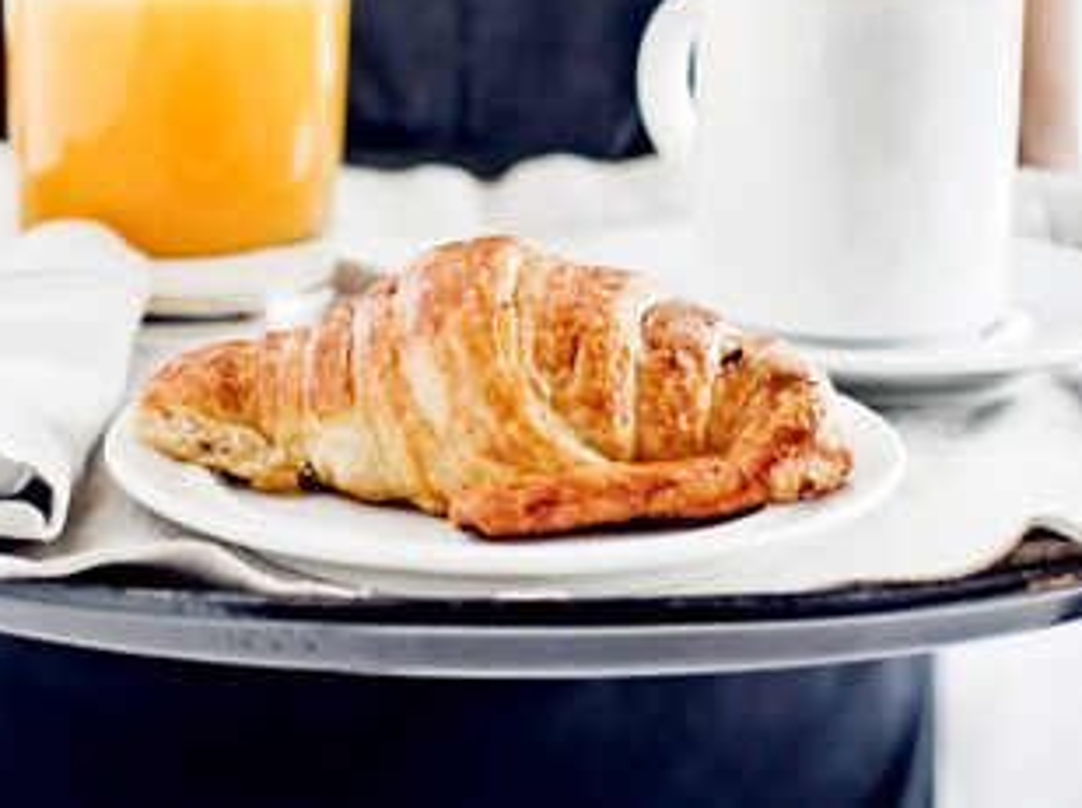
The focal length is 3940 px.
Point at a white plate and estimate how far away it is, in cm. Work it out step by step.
Pixel: (474, 557)
Endpoints: (124, 487), (887, 494)
Size in pixels = √((887 − 124)² + (494 − 487)²) = 763 px
Actual size ≈ 15.6 cm
Distance from the camera = focal length × actual size ÷ size in pixels = 3940 × 15.6 ÷ 763 = 80.6 cm
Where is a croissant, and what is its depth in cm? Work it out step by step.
Pixel: (509, 404)
Endpoints: (145, 390), (824, 410)
Size in pixels = √((824 − 145)² + (410 − 390)²) = 679 px
Actual size ≈ 14.7 cm
Distance from the camera = focal length × actual size ÷ size in pixels = 3940 × 14.7 ÷ 679 = 85.3 cm
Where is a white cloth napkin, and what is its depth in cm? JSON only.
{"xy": [936, 526], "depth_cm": 84.1}
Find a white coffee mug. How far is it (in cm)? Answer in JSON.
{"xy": [845, 134], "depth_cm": 92.5}
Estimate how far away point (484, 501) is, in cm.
81.3
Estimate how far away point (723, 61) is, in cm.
94.0
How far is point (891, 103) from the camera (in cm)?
92.4
